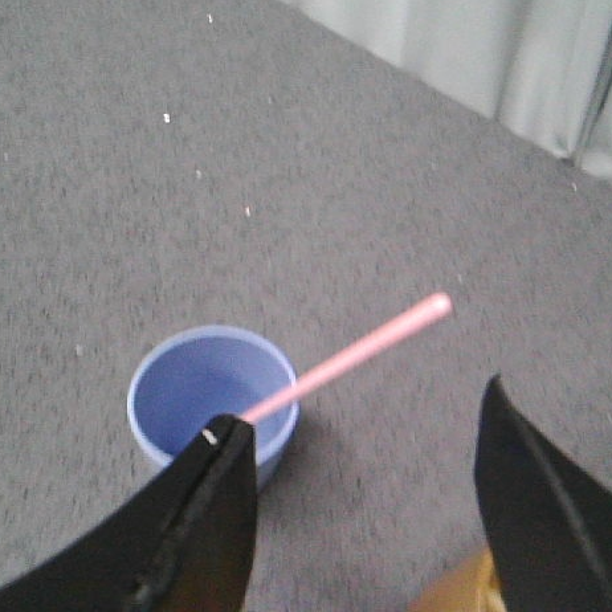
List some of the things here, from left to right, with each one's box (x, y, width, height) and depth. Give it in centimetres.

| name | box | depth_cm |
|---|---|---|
| blue cup | [127, 326, 172, 163] | 34.4 |
| pink stick | [241, 293, 212, 132] | 27.6 |

